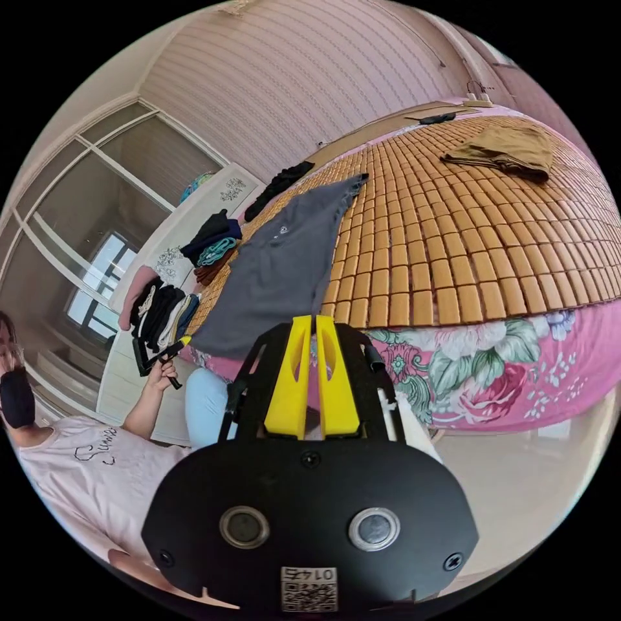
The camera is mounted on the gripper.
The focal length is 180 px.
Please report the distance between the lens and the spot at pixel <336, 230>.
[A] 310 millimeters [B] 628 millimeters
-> A
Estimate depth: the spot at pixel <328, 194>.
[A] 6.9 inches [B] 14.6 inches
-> B
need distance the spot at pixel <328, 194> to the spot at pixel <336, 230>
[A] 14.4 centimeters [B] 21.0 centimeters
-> A
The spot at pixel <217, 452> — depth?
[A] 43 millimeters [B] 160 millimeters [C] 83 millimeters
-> A
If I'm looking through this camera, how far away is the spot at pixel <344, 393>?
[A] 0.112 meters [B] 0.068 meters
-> B
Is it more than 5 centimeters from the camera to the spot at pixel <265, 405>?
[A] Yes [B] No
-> A
